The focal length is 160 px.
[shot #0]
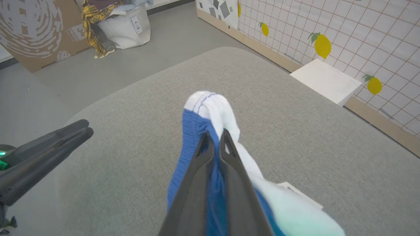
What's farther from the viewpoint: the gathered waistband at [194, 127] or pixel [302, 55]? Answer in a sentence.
Pixel [302, 55] is farther.

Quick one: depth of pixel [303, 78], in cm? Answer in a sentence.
It's 68.0 cm away.

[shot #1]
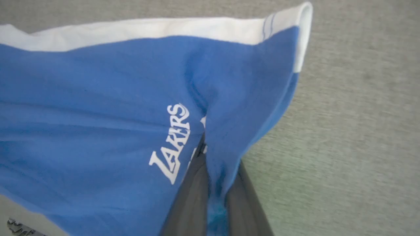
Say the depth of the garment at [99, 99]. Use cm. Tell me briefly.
Looks like 10.5 cm.

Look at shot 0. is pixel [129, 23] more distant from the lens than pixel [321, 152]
yes

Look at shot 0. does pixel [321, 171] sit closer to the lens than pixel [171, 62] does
yes

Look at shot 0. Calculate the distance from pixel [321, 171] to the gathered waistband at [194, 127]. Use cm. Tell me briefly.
~21.7 cm

